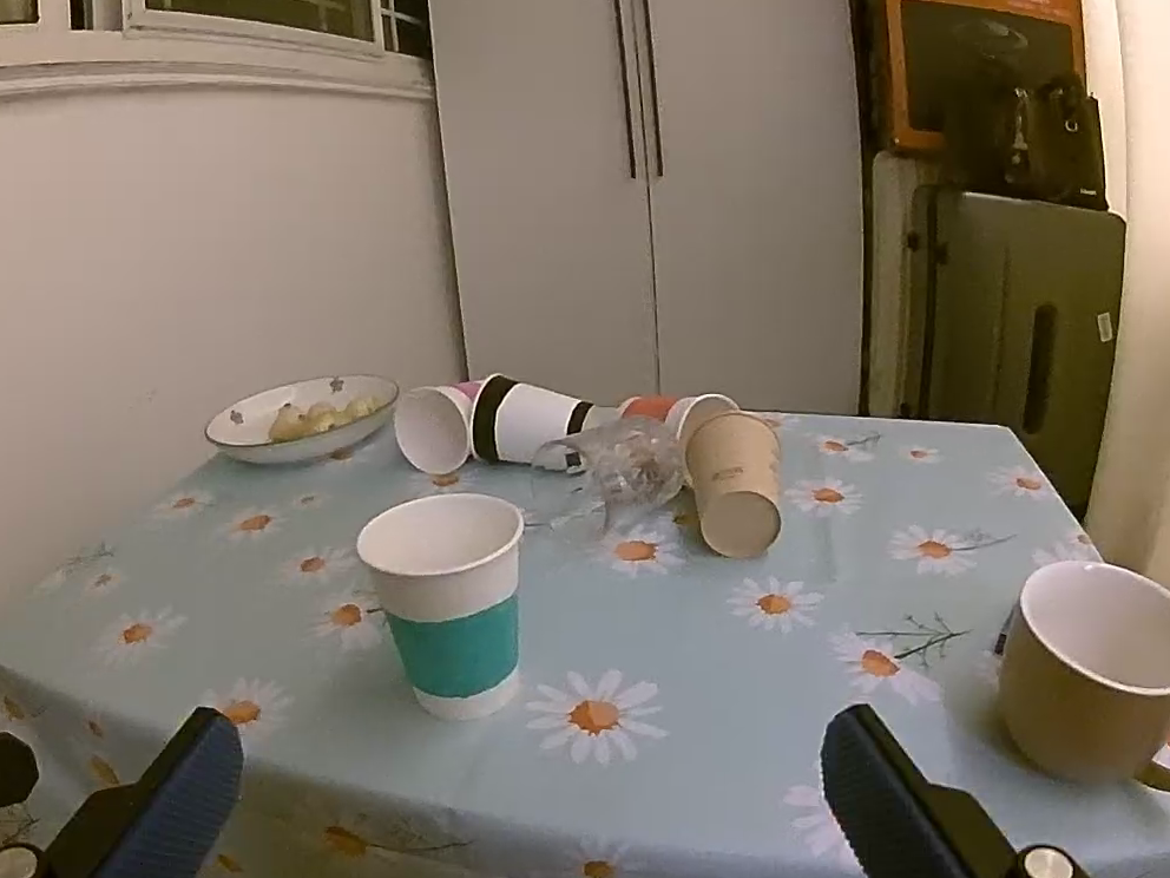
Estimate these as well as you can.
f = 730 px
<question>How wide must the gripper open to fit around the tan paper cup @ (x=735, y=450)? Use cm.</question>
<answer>The width across the tan paper cup @ (x=735, y=450) works out to 5.4 cm.</answer>
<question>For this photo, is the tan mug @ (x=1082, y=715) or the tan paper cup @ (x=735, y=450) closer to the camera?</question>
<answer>When the tan mug @ (x=1082, y=715) and the tan paper cup @ (x=735, y=450) are compared by distance to the camera, the closer is the tan mug.</answer>
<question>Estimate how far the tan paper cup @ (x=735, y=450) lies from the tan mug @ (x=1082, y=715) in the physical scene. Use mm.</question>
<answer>The actual distance between the tan mug @ (x=1082, y=715) and the tan paper cup @ (x=735, y=450) is close to 280 mm.</answer>
